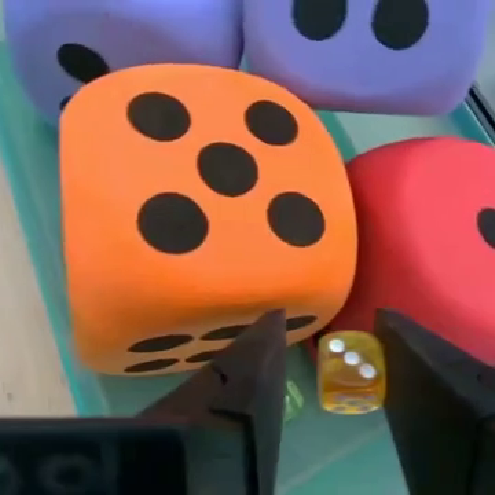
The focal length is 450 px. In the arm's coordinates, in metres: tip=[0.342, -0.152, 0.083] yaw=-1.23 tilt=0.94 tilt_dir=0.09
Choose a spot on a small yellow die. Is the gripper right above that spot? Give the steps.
Small yellow die: pixel (348, 373)
Where the gripper would land: (328, 325)
Error right in the picture ≈ 0.003 m
Error up in the picture ≈ -0.013 m
Picture right, in the arm's axes = (cos(yaw), sin(yaw)) = (cos(-1.23), sin(-1.23)) = (0.334, -0.942)
Picture up, in the arm's axes = (-sin(yaw), cos(yaw)) = (0.942, 0.334)
Move = error right × picture right + error up × picture up = 0.003 × (0.334, -0.942) + (-0.013) × (0.942, 0.334) = (-0.011, -0.007) m
Goal = tip + move = (0.342, -0.152) + (-0.011, -0.007) = (0.331, -0.159) m
Length of the move = √((-0.011)² + (-0.007)²) = 0.013 m
Lined up (within 0.02 m)? 0.013 < 0.02, so yes
